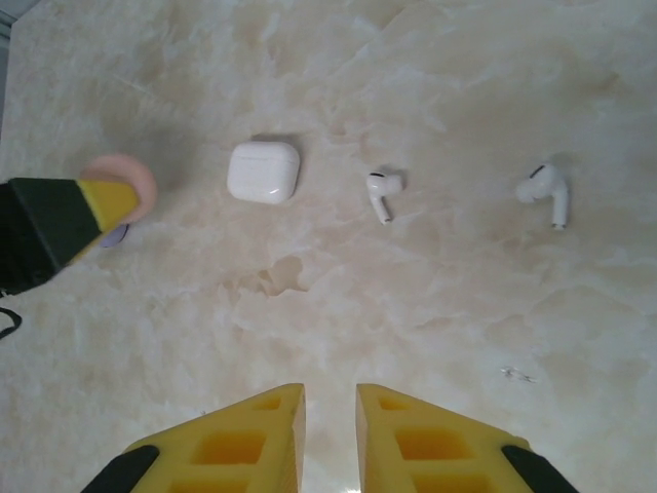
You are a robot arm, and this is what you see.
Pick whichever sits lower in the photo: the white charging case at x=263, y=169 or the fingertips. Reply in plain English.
The fingertips are lower in the photo.
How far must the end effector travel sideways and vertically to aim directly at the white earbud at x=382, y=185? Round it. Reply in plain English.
Needs 3 centimetres to the right and 0 centimetres up to point at the white earbud at x=382, y=185.
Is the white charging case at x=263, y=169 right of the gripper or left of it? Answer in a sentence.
The answer is left.
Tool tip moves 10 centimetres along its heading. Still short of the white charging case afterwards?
Yes
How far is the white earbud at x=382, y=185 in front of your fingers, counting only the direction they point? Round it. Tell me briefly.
Approx. 17 centimetres.
